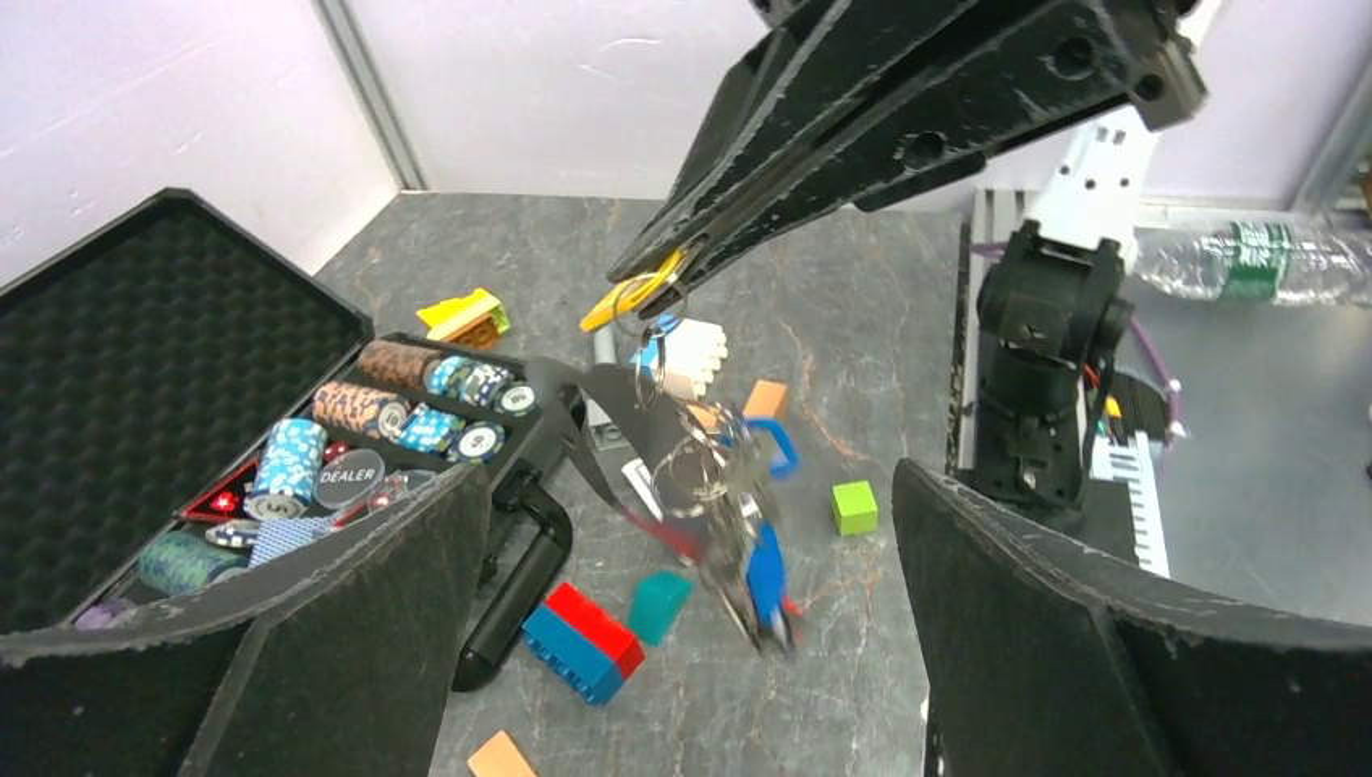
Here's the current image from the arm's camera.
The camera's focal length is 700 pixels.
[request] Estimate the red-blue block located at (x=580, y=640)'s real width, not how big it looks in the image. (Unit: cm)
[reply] 4.5
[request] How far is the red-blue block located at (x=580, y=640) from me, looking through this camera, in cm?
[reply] 41.7
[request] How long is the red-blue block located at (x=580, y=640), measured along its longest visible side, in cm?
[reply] 7.0
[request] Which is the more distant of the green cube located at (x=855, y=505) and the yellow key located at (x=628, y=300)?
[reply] green cube
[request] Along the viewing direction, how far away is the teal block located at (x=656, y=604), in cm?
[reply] 44.4
